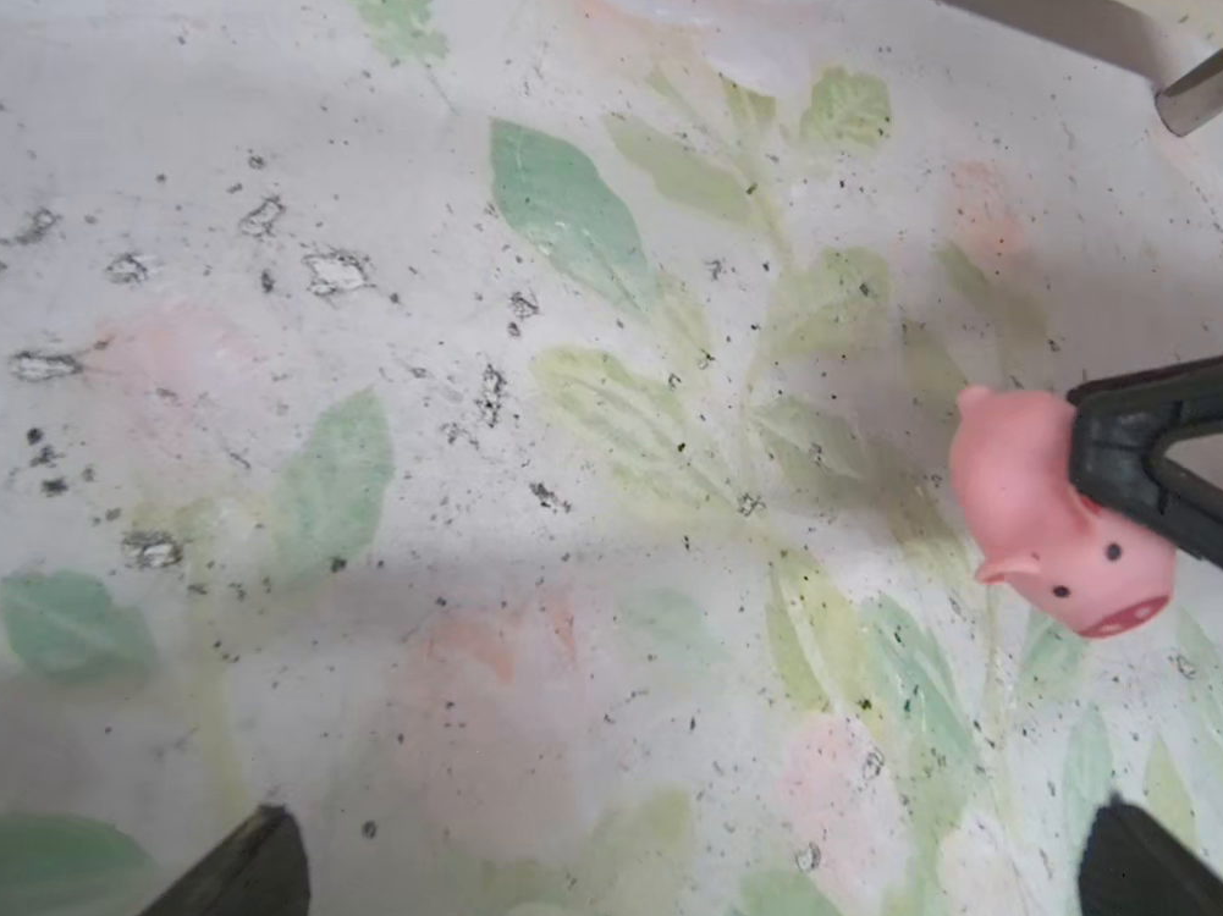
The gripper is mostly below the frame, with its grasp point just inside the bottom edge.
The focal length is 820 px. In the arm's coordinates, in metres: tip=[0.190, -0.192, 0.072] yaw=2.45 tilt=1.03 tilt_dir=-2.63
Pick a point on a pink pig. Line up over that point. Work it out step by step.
Pink pig: pixel (1085, 563)
Where the gripper would land: (508, 855)
Gap right in the image ≈ 0.089 m
Gap up in the image ≈ 0.046 m
Image right, in the arm's axes = (cos(yaw), sin(yaw)) = (cos(2.45), sin(2.45)) = (-0.770, 0.638)
Image up, in the arm's axes = (-sin(yaw), cos(yaw)) = (-0.638, -0.770)
Move = gap right × image right + gap up × image up = 0.089 × (-0.770, 0.638) + 0.046 × (-0.638, -0.770) = (-0.098, 0.021) m
Goal = tip + move = (0.190, -0.192) + (-0.098, 0.021) = (0.092, -0.171) m
Distance to move = √((-0.098)² + 0.021²) = 0.100 m
Lined up to begin with (within 0.02 m)? 0.100 ≥ 0.02, so no
